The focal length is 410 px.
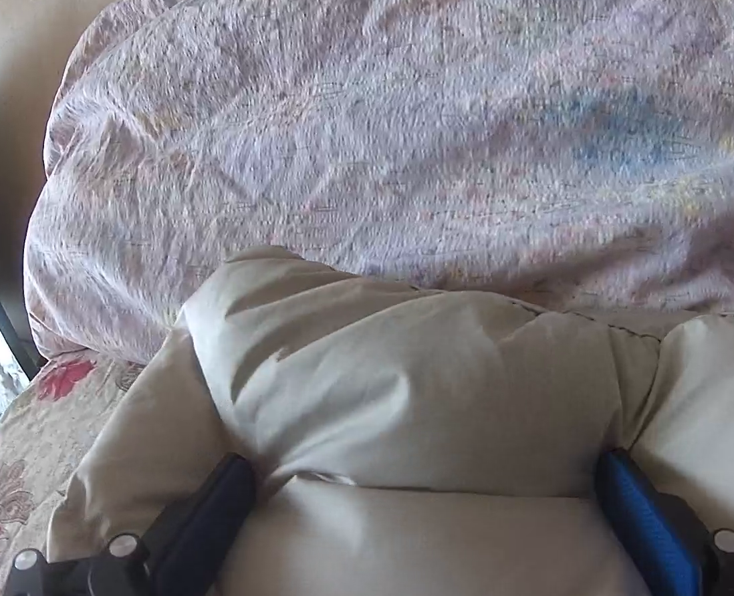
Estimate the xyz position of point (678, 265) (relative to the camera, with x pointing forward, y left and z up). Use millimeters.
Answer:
(124, -117, 16)

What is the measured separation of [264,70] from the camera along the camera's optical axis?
0.198 meters

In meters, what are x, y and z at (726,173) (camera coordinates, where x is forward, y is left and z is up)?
(0.116, -0.144, 0.058)

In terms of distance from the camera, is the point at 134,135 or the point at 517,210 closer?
the point at 517,210

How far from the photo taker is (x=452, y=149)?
16.7 cm

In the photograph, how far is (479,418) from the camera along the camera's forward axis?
0.290 feet

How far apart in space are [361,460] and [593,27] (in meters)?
0.191

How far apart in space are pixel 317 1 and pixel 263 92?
0.058 meters

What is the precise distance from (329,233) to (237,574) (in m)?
0.148

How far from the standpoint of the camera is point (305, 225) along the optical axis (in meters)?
0.196

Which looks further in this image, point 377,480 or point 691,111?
point 691,111

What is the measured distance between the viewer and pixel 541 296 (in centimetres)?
15.1

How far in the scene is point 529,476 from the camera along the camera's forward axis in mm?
90

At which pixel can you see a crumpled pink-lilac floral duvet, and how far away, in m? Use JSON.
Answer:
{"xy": [430, 109], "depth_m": 0.168}

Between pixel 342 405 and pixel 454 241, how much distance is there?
0.093 metres

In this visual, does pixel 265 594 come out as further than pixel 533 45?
No

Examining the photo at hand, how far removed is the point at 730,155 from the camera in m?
0.116

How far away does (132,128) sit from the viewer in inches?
9.33
